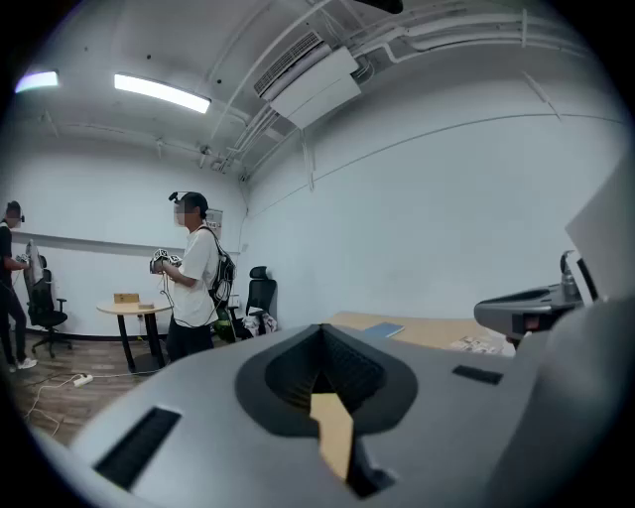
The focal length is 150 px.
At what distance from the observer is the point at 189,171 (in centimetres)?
182.5

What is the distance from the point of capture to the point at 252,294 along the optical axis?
1967 millimetres

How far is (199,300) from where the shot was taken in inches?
30.72

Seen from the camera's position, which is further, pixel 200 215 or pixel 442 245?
pixel 200 215

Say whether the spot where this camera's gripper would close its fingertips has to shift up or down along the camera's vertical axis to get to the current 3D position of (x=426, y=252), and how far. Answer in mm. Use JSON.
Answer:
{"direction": "up", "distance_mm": 60}

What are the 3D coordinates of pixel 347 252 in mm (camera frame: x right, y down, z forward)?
(259, -8, 1257)

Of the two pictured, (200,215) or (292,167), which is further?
(292,167)

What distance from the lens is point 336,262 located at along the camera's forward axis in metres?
1.322

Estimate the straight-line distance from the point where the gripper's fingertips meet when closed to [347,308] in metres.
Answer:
1.192

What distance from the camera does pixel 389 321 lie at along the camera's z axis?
84.3cm

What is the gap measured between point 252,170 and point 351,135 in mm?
1933

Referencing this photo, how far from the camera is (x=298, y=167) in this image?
1805 millimetres

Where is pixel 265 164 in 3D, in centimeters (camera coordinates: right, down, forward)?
(-93.6, -161.1, 236.9)

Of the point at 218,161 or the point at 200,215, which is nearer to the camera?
the point at 200,215

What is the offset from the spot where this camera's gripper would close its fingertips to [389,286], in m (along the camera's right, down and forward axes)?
(0.512, 0.184, 0.892)

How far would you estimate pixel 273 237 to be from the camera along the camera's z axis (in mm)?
2018

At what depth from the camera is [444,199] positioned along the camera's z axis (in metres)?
0.787

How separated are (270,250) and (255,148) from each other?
1749mm

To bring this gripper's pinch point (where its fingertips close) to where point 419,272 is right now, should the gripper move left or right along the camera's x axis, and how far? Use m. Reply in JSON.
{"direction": "right", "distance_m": 0.669}

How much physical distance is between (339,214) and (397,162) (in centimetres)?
66.9

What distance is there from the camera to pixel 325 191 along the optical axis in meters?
1.475

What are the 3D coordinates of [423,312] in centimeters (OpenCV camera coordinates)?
(69.3, 38.5, 82.1)

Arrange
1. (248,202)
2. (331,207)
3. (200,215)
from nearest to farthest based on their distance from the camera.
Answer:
(200,215) → (331,207) → (248,202)

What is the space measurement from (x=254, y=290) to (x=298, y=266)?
2.748 feet

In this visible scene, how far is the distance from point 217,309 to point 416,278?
56.65 inches

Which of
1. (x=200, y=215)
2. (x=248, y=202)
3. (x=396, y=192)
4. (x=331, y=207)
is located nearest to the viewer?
(x=200, y=215)

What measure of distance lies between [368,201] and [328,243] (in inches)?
20.31
